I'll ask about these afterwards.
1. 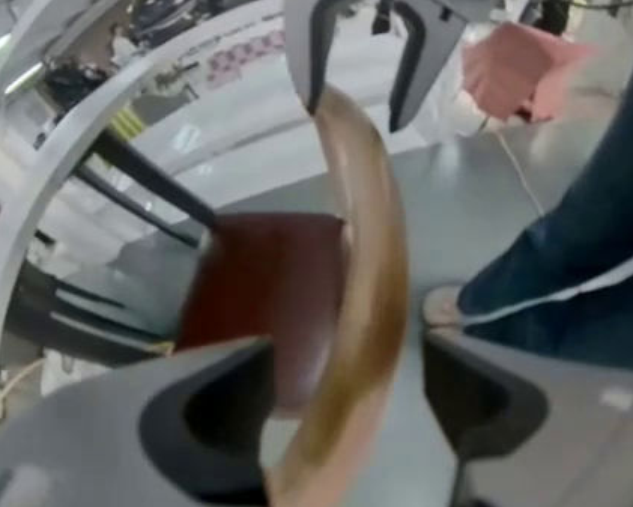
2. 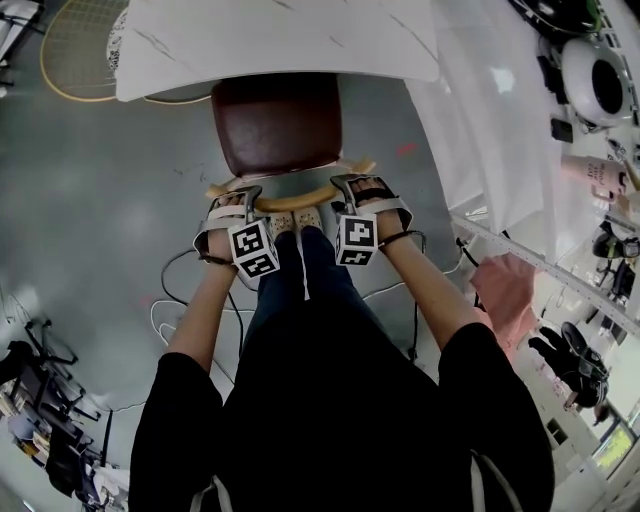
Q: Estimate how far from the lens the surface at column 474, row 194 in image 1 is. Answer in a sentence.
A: The scene depth at the surface at column 474, row 194 in image 1 is 30.1in.
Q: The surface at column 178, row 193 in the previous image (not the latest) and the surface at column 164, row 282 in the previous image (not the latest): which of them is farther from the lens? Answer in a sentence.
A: Between the surface at column 178, row 193 in the previous image (not the latest) and the surface at column 164, row 282 in the previous image (not the latest), the object deeper in the scene is the surface at column 164, row 282 in the previous image (not the latest).
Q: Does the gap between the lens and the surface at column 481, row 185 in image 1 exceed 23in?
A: Yes
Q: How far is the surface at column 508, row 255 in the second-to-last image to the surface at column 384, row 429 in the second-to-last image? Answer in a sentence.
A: The direct distance between the surface at column 508, row 255 in the second-to-last image and the surface at column 384, row 429 in the second-to-last image works out to 24.4in.
